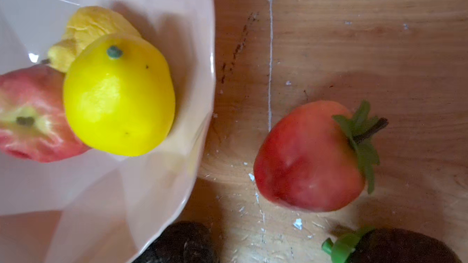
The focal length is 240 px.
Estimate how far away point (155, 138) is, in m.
0.16
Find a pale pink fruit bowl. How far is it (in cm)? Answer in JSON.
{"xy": [90, 219], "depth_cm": 18.7}
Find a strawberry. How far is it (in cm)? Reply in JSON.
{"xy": [310, 156], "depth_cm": 12.2}
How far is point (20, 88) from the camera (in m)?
0.15
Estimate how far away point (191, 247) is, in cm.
14.7
